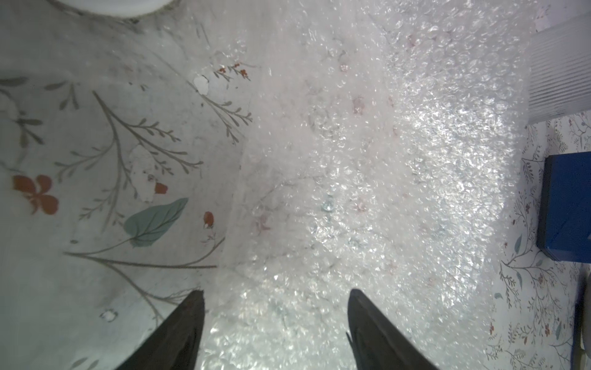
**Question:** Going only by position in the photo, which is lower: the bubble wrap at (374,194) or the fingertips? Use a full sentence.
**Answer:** The fingertips are lower in the photo.

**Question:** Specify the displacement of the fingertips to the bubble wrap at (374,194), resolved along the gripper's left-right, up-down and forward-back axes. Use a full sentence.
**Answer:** Along the gripper's own axes, the bubble wrap is offset from the fingertips by 2.9in right, 0.2in up and 3.3in forward.

